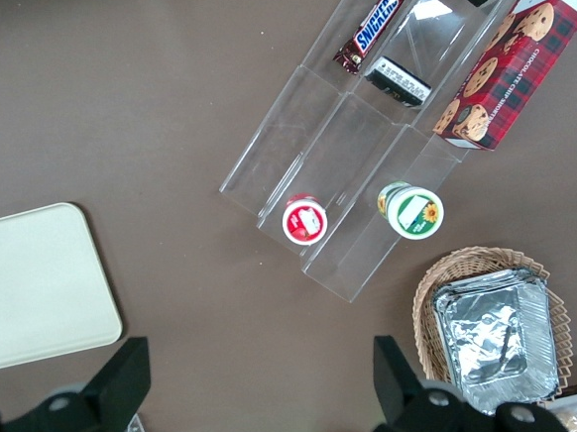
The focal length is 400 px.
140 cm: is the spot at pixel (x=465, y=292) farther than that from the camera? no
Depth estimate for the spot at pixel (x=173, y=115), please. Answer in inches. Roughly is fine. The depth is 23 in.
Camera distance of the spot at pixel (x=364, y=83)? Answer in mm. Its depth is about 584 mm.
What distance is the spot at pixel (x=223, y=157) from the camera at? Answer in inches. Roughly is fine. 24 in from the camera.
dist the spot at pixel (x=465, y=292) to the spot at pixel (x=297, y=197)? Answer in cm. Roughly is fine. I'd say 32 cm.
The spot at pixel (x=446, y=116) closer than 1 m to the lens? yes
